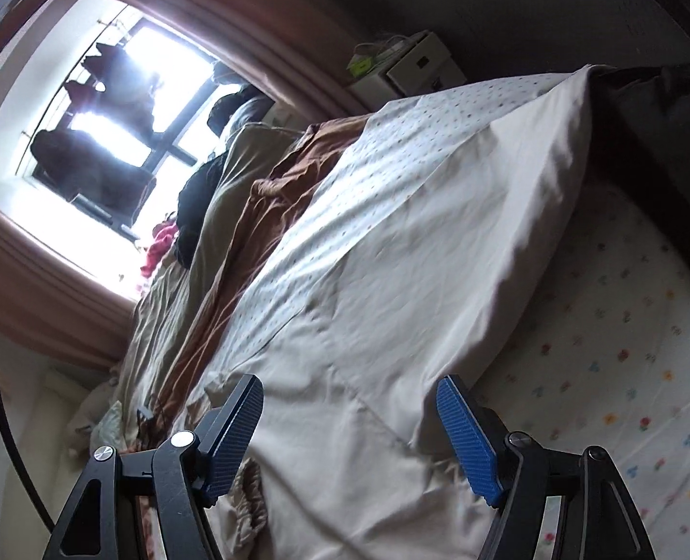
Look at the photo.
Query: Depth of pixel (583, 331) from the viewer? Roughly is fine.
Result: Along the camera's viewing axis, pixel (583, 331) is 13 cm out.
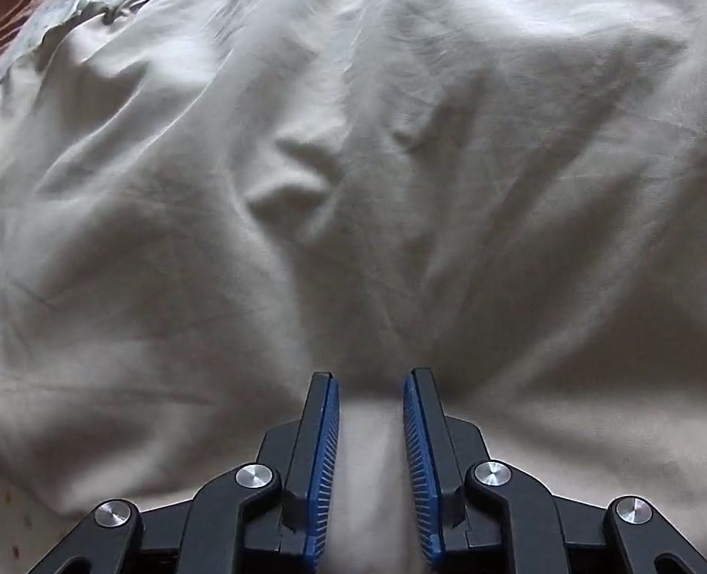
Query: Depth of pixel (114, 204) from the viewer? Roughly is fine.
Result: Along the camera's viewing axis, pixel (114, 204) is 14 cm out.
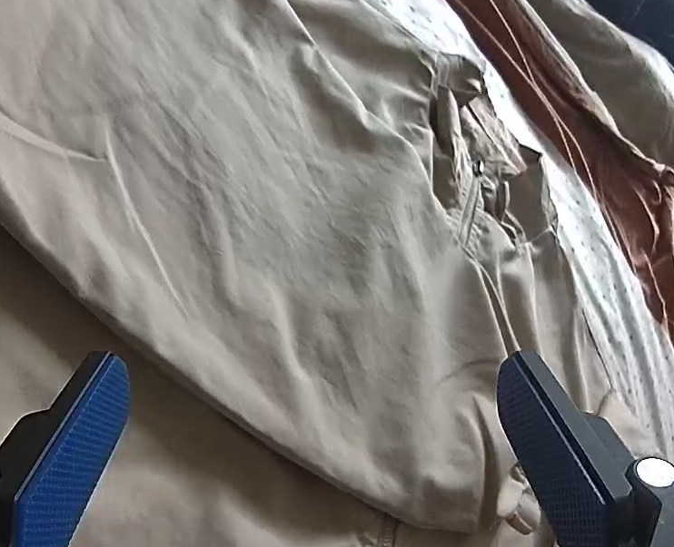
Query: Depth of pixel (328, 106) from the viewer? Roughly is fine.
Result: Along the camera's viewing axis, pixel (328, 106) is 33 cm out.
